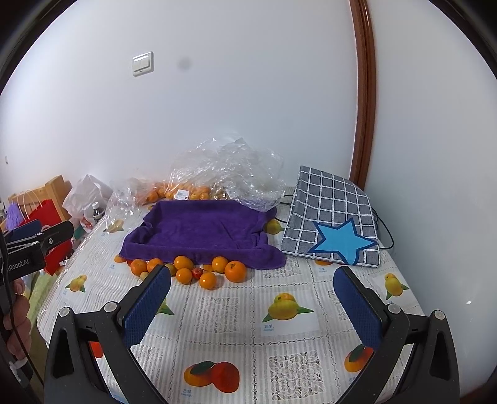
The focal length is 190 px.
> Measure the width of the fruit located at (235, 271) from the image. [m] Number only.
0.041
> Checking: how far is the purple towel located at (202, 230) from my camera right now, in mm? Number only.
492
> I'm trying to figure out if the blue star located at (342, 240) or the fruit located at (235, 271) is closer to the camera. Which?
fruit
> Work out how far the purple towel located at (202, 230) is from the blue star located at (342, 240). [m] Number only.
0.353
